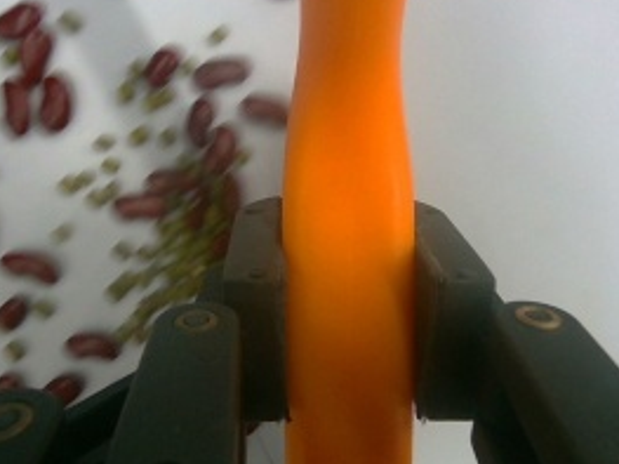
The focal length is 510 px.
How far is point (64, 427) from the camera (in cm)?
5.9
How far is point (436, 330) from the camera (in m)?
0.072
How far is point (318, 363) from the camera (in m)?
0.074
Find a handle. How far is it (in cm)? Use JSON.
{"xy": [349, 307], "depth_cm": 7.4}
